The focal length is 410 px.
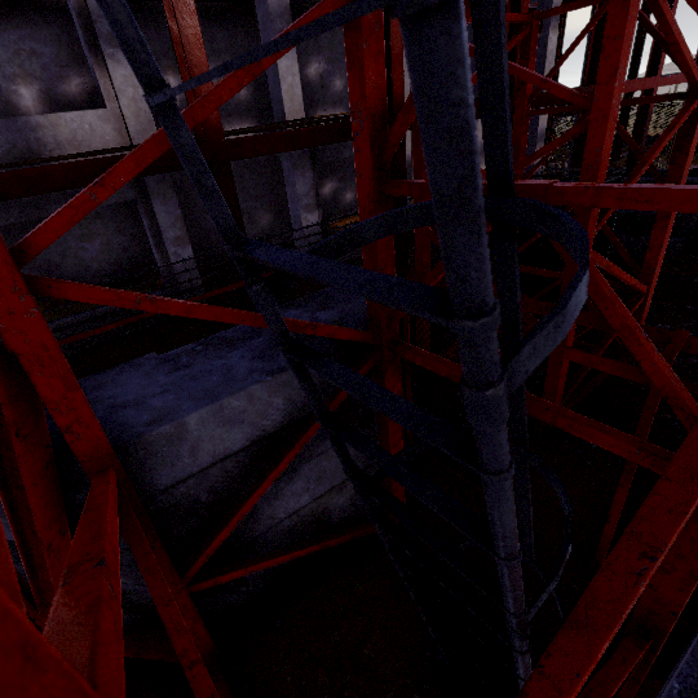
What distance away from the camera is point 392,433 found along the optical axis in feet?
13.2

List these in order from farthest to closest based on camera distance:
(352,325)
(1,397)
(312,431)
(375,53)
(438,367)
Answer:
(352,325), (312,431), (438,367), (375,53), (1,397)

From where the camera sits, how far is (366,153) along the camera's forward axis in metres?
2.90

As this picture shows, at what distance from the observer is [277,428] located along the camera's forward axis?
3440 mm

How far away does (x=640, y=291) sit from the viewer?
21.2 feet

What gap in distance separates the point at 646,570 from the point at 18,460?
118 inches

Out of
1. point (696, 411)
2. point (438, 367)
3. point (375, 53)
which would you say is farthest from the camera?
point (438, 367)

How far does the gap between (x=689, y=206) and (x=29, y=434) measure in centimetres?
344

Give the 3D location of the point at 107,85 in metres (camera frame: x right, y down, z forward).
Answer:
(-5.06, -5.47, 8.80)

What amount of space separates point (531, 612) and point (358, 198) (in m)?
2.74

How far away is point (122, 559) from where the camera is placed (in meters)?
3.19

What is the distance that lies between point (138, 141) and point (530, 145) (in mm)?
16002

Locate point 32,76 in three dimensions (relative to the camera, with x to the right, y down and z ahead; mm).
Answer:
(-8272, -7061, 10905)

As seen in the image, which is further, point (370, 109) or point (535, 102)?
point (535, 102)

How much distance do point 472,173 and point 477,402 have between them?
30 centimetres

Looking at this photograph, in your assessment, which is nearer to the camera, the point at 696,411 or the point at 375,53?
the point at 696,411

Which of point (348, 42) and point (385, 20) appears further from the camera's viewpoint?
point (385, 20)

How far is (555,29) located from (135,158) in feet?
67.2

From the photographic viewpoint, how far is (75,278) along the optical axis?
41.8ft

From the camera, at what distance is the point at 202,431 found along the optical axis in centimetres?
300

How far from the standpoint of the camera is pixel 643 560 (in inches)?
41.2

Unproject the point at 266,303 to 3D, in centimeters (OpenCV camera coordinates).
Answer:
(-22, -12, 107)

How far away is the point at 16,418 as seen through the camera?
220 centimetres
